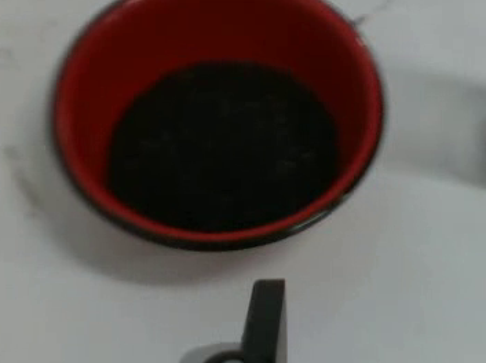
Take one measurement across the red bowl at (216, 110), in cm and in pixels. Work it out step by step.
Real size ≈ 15.0 cm
Edge pixels: (54, 110), (383, 110)
Apparent size = 383 − 54 = 329 px
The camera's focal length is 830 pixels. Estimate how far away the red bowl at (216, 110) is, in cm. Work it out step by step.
Distance = focal length × real size ÷ apparent size = 830 × 15.0 ÷ 329 = 37.8 cm
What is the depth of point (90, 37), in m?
0.398
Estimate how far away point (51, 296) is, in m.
0.403
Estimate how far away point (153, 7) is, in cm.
41.6
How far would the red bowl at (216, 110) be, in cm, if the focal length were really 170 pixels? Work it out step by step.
Distance = focal length × real size ÷ apparent size = 170 × 15.0 ÷ 329 = 7.8 cm
